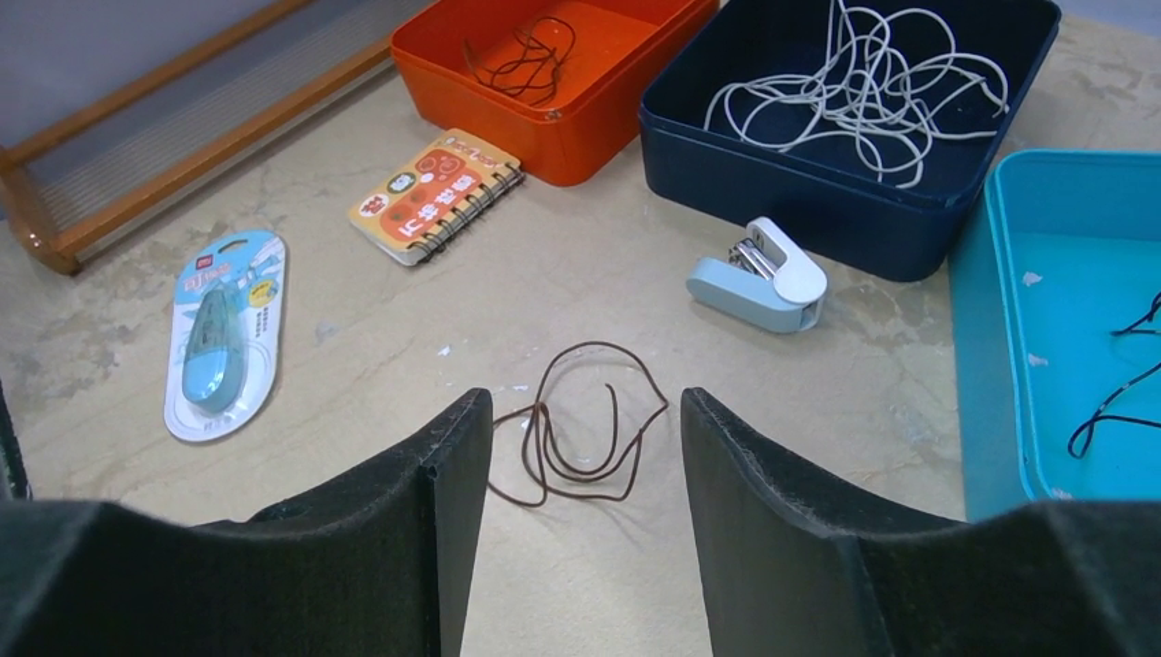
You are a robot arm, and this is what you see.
### If the stapler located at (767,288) were pushed directly toward the centre of the photo, which way would it move in the image, right or left?
Options: right | left
left

### Does the right side of the frame lie nearer to the stapler than the left side does?
Options: yes | no
yes

